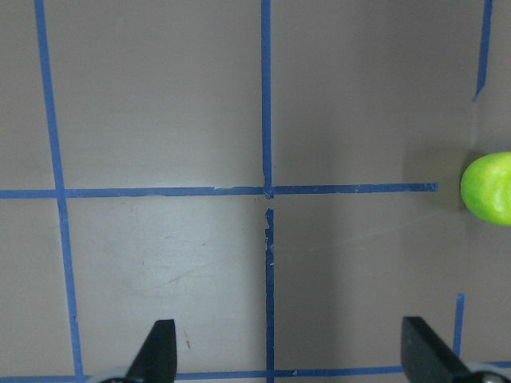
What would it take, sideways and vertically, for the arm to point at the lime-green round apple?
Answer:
223 mm right; 37 mm up
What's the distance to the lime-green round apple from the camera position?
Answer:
386 mm
